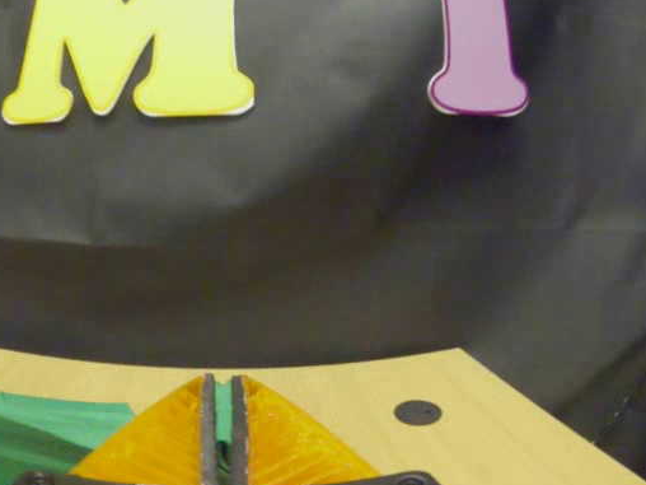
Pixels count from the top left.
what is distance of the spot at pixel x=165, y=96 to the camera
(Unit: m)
0.409 m

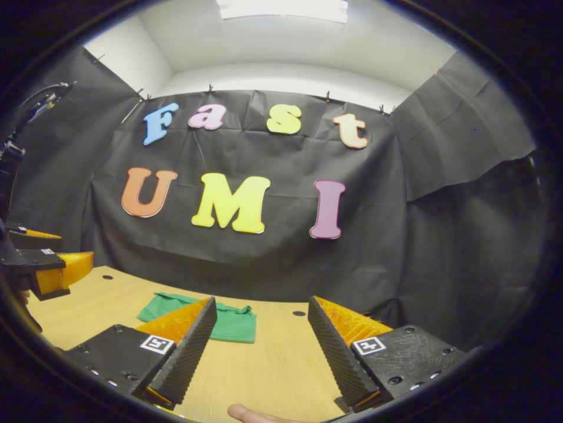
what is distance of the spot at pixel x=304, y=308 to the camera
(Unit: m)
0.723 m

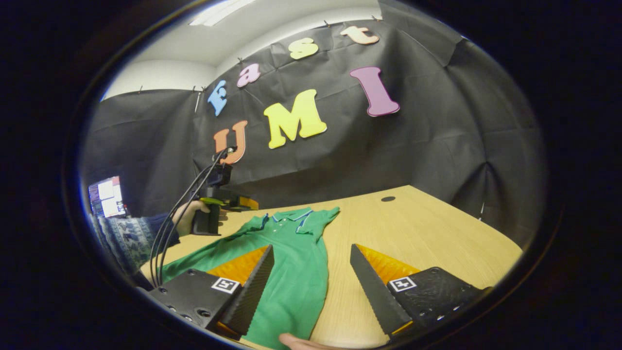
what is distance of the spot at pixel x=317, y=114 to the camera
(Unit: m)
0.694 m

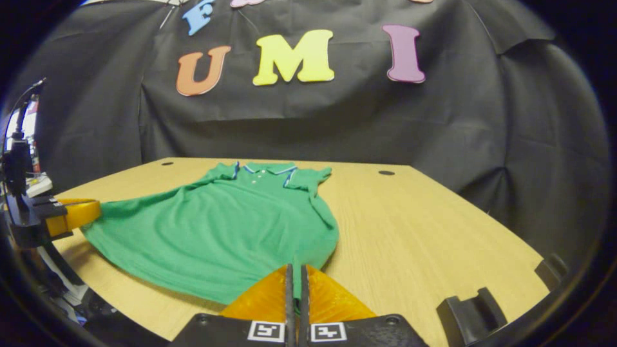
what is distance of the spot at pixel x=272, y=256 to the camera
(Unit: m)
0.221 m

